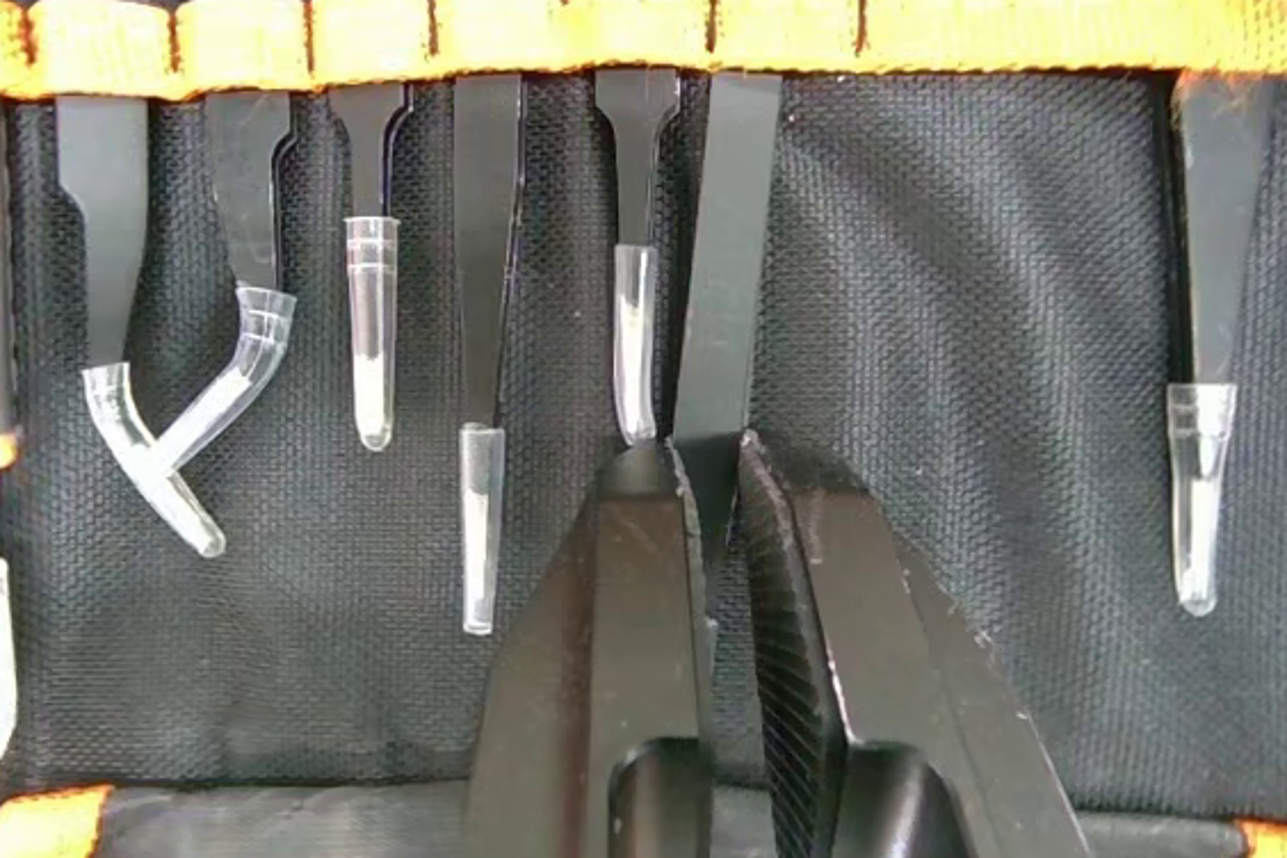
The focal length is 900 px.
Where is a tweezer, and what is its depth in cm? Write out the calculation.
Pixel: (487, 101)
Edge pixels: (488, 76), (488, 633)
Size in pixels = 633 - 76 = 557 px
Actual size ~ 6.5 cm
Distance = focal length * actual size / size in pixels = 900 * 6.5 / 557 = 10.5 cm
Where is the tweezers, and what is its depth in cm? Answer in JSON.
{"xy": [101, 131], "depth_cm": 10.2}
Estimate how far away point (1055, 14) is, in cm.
9.9
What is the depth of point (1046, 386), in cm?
10.3
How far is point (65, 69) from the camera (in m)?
0.101
